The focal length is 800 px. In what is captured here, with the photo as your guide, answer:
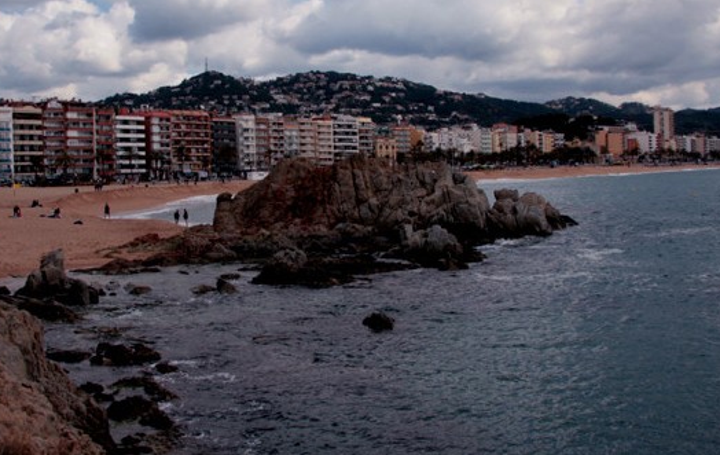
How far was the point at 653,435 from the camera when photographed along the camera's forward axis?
16.0 m

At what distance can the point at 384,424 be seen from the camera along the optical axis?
1651 centimetres

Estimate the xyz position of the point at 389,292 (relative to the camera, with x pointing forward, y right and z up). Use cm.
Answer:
(3231, 116, -257)

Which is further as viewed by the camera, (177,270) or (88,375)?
(177,270)

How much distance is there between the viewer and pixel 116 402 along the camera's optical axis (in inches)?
651

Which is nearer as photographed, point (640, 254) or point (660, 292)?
point (660, 292)

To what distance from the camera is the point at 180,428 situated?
629 inches

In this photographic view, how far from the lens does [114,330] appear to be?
24408mm

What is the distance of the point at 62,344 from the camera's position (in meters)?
22.6

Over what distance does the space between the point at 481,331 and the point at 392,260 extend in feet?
55.5

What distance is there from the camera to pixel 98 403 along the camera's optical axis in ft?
54.5

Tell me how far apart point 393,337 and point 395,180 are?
3446 cm

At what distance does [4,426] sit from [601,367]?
15550 millimetres

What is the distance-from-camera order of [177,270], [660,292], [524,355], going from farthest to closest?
[177,270], [660,292], [524,355]

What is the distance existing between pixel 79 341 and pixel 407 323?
10.2 meters

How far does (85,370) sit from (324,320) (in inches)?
350

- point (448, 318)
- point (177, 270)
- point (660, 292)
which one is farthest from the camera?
point (177, 270)

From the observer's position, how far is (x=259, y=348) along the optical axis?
887 inches

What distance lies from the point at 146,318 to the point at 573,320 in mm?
14147

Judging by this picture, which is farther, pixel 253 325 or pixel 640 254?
pixel 640 254

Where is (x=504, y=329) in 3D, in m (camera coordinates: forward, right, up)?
(25.53, 4.50, -3.16)

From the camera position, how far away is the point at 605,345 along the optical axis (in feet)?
76.6

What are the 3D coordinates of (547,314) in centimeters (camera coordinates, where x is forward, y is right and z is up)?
(2792, 636, -293)
